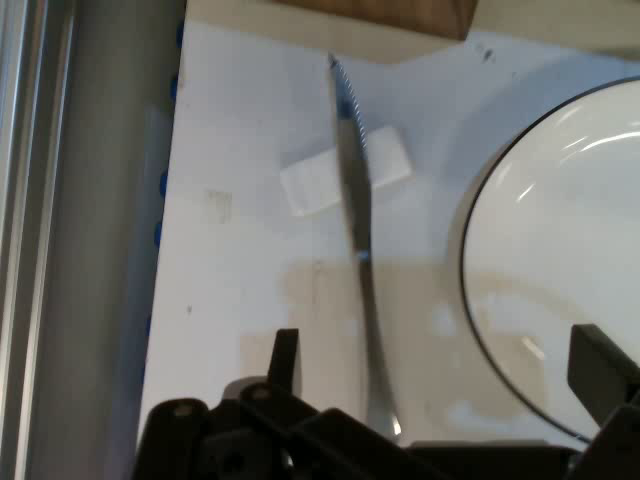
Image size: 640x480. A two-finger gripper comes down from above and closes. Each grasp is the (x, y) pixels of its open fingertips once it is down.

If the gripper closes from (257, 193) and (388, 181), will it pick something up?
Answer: No

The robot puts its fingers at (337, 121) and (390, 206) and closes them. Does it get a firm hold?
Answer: Yes

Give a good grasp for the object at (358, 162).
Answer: [[281, 204], [417, 140]]

